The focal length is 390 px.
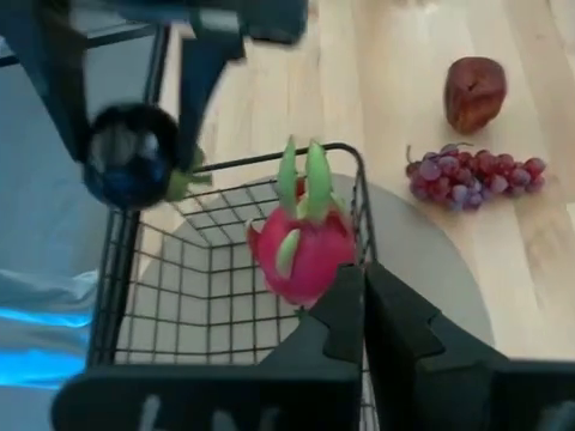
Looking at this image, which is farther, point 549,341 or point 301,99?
point 301,99

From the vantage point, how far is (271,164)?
0.471 metres

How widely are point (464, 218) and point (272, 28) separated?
28.1 centimetres

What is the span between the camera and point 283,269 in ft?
1.047

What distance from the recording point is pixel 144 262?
0.463 m

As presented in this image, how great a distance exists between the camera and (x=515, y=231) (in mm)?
361

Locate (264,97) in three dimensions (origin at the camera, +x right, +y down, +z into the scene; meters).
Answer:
(-0.030, -0.158, 0.516)

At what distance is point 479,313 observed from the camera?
34.2 centimetres

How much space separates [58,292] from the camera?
1257 millimetres

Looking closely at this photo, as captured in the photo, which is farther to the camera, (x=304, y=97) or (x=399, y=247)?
(x=304, y=97)

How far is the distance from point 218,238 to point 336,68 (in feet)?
0.875

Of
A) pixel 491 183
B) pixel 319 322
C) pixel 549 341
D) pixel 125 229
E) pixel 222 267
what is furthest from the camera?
pixel 125 229

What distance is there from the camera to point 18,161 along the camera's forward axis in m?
1.901

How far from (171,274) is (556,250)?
15.67 inches

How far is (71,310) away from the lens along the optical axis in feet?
4.288

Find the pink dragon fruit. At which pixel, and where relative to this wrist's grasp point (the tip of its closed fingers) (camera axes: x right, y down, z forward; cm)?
(303, 253), offset (-0.5, 1.3, 20.5)

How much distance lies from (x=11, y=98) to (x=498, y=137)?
2456 mm

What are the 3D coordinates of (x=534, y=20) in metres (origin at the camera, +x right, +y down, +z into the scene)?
(0.304, -0.239, 0.446)
